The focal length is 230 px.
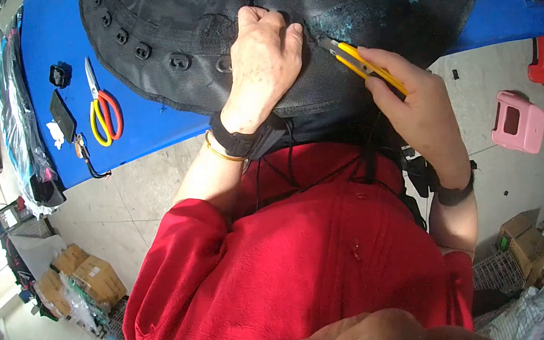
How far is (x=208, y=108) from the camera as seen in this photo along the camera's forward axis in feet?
1.03

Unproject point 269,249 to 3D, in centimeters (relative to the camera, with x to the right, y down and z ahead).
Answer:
(-0.2, 7.3, 19.7)

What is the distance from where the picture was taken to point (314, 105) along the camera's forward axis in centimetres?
29.4

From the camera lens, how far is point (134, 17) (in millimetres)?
282

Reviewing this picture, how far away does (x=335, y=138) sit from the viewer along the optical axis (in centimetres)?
37.9

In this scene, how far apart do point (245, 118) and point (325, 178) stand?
175 millimetres

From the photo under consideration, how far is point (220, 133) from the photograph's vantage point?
0.26m

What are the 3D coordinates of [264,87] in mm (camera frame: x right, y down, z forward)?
(-8, -87, 228)

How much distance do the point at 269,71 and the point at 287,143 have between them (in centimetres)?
17.9

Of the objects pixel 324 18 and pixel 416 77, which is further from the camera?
pixel 324 18

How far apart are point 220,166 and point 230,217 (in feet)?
0.32

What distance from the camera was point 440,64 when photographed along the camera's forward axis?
74.8cm

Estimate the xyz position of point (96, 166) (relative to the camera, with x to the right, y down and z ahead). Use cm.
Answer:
(-43.0, 0.2, 43.1)

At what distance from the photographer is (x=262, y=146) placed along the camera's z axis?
31.0 cm

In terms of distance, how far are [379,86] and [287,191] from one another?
217 mm

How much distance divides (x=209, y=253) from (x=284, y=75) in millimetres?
211

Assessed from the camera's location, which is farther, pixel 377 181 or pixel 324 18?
pixel 377 181

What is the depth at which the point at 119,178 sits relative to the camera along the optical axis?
1401 millimetres

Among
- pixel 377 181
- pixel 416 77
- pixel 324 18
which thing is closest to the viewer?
pixel 416 77

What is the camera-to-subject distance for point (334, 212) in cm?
21.8

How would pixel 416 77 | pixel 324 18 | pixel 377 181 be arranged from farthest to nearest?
1. pixel 377 181
2. pixel 324 18
3. pixel 416 77

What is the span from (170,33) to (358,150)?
14.24 inches
